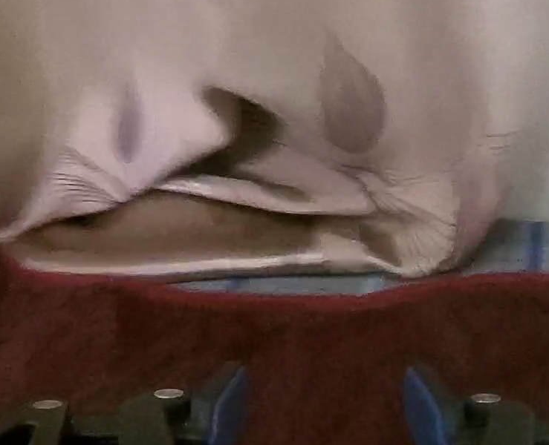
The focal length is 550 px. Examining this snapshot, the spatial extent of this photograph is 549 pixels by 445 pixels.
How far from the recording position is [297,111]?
0.354 m

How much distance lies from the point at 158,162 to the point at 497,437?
0.435 metres

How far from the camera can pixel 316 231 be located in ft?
1.289

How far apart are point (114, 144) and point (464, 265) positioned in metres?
0.345

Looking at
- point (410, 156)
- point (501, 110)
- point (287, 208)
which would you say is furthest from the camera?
point (287, 208)

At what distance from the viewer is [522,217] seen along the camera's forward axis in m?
0.335

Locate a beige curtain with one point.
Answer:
[183,44]

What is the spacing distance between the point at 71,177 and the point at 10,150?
0.300ft

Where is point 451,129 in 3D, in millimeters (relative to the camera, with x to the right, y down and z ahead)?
(107, -58, 322)

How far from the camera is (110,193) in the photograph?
51.4 centimetres

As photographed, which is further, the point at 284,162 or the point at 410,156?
the point at 284,162

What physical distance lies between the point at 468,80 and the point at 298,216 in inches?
6.85

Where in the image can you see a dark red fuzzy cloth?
(332, 334)

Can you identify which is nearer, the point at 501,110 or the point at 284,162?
the point at 501,110

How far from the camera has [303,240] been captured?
38.9cm

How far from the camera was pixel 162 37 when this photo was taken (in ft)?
1.395

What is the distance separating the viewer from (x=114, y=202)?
515 millimetres

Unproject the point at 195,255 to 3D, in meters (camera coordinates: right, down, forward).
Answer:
(-0.061, 0.025, 0.419)

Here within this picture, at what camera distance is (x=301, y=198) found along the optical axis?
1.358 ft
